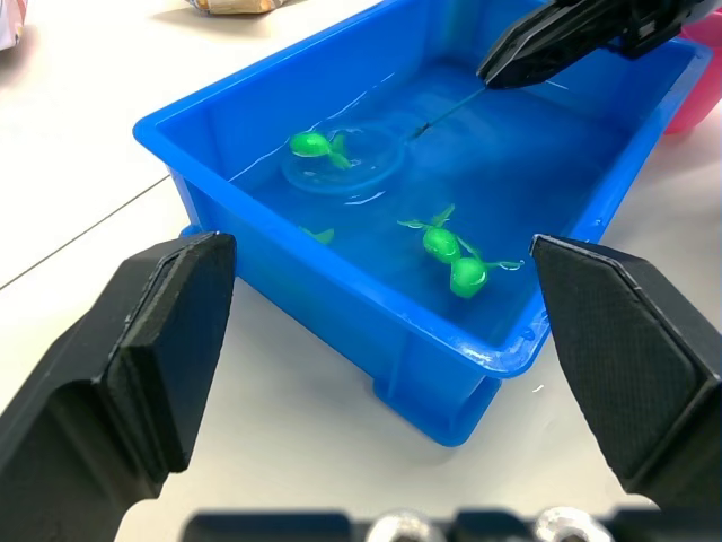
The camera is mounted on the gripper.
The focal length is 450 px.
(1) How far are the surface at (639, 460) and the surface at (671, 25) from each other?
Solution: ~0.233 metres
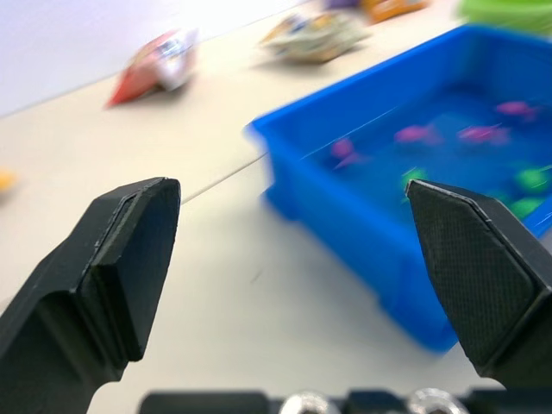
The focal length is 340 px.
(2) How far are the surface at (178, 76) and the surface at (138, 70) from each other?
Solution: ~0.055 metres
